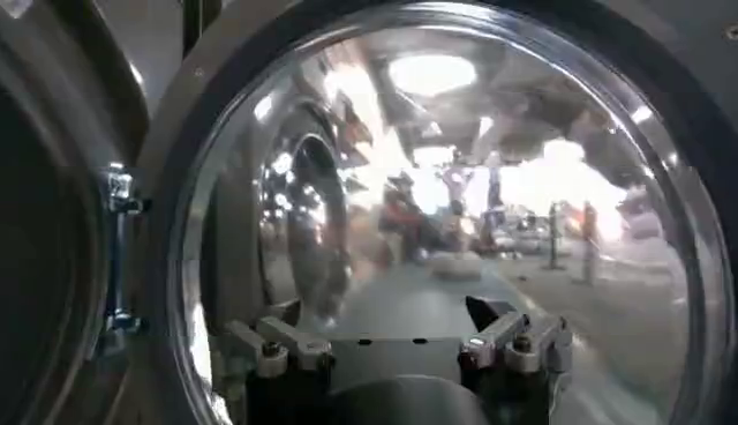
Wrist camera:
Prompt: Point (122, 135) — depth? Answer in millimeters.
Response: It's roughly 364 millimeters from the lens.

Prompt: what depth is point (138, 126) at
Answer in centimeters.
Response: Roughly 37.2 centimeters.

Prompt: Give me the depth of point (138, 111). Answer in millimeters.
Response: About 372 millimeters.

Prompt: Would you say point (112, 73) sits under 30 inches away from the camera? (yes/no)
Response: Yes

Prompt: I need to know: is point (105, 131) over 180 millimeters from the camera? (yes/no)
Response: Yes

